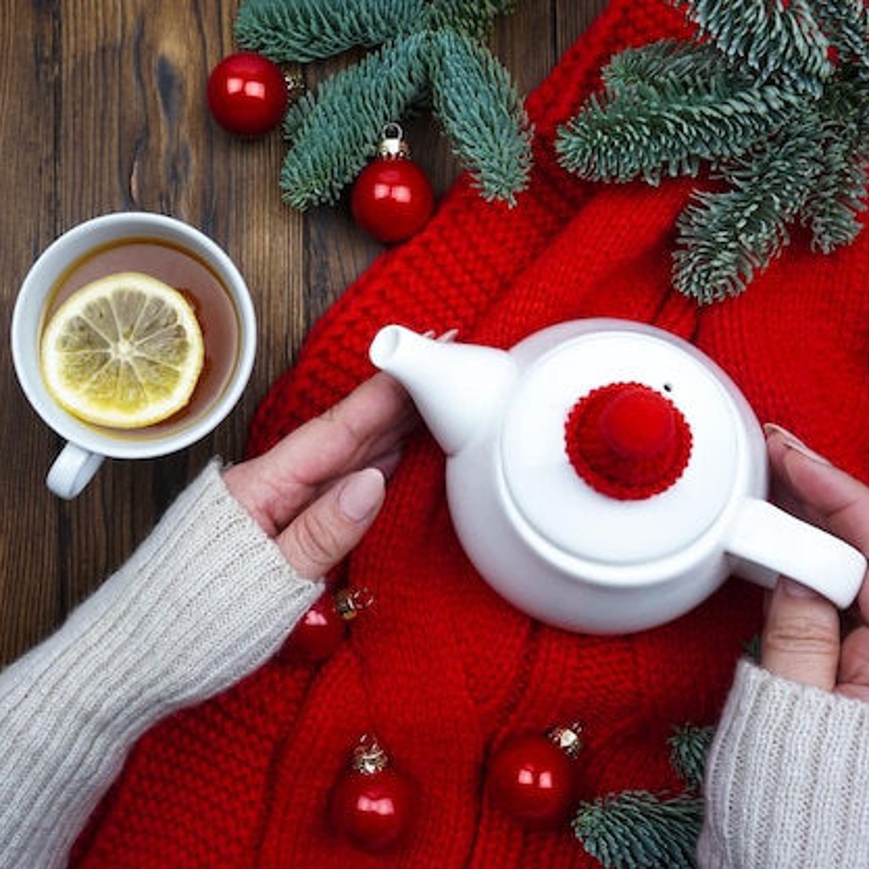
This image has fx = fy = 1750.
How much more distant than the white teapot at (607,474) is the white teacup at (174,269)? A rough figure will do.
The white teacup at (174,269) is more remote from the camera than the white teapot at (607,474) by 90 mm.
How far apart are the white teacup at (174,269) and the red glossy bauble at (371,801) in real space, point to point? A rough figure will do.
The segment joining the white teacup at (174,269) and the red glossy bauble at (371,801) has a length of 213 mm.
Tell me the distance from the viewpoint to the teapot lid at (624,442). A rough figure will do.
The camera is separated from the teapot lid at (624,442) by 562 mm.
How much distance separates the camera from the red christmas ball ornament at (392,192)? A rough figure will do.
The camera sees the red christmas ball ornament at (392,192) at a depth of 669 mm.
